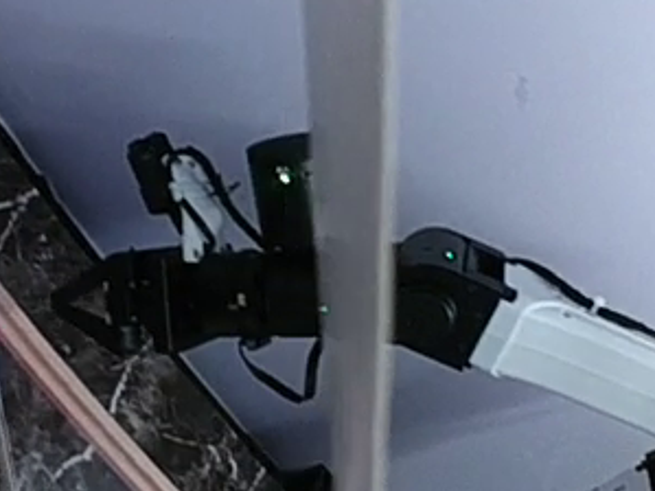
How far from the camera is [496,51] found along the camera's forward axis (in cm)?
60.2

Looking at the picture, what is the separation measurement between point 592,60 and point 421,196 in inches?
7.52

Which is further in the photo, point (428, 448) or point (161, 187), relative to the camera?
point (428, 448)

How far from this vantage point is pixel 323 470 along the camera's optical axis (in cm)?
79.4

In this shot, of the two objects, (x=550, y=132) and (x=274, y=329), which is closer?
(x=274, y=329)

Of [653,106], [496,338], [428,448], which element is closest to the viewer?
[496,338]

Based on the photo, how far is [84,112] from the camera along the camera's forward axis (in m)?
0.702

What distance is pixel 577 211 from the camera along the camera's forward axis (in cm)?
63.5

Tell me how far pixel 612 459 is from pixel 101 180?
0.588 m

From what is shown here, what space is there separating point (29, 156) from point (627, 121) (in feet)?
1.886

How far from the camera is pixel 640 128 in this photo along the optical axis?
597mm

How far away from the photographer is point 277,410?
769 millimetres

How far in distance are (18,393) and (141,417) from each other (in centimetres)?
12.6

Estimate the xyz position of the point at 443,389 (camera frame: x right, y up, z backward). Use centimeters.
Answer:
(11.4, -14.1, -72.4)

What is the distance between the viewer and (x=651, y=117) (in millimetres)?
592

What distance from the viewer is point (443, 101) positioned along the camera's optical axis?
627 mm

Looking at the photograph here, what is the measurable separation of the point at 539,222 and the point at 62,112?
467mm

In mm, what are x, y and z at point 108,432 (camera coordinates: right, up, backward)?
(-173, -147, -563)

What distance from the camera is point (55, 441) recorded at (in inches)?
20.62

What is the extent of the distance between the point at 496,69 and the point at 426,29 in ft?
0.220

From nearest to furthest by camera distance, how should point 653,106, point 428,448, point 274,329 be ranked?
point 274,329, point 653,106, point 428,448

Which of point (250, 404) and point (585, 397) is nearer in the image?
point (585, 397)

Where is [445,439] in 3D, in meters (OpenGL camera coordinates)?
(0.121, -0.198, -0.746)
